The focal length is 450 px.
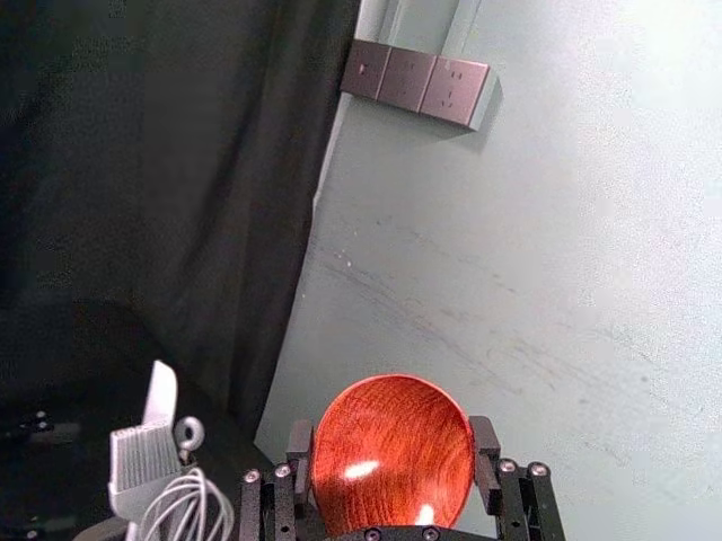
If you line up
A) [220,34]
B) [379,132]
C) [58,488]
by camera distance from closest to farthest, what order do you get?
1. [58,488]
2. [220,34]
3. [379,132]

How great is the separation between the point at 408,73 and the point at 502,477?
0.678 m

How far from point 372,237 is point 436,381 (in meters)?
0.277

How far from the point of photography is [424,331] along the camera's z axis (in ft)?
2.487

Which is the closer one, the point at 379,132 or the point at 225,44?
the point at 225,44

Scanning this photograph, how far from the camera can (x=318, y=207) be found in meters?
0.888

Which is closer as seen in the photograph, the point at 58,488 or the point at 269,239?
the point at 58,488

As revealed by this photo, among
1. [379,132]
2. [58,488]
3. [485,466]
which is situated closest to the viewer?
[485,466]

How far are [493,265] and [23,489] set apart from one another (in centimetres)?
63.1

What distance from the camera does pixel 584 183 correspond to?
590 mm

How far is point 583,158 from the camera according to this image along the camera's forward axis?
58.9 centimetres

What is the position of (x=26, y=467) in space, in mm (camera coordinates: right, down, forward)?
(-350, 206, 462)

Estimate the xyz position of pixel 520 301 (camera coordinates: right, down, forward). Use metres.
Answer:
(0.237, 0.044, 0.656)

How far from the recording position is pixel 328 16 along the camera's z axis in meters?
0.751

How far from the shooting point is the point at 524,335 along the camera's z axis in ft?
2.152

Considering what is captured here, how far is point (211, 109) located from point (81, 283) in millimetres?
369

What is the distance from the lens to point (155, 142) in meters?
0.714

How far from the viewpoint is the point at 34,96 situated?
598 mm

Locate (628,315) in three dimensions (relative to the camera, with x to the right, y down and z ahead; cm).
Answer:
(34.8, 5.6, 57.1)

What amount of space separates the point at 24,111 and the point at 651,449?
37.17 inches

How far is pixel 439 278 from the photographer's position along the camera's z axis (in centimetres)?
73.4

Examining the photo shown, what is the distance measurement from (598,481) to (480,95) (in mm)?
568

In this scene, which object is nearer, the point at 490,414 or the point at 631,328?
the point at 631,328
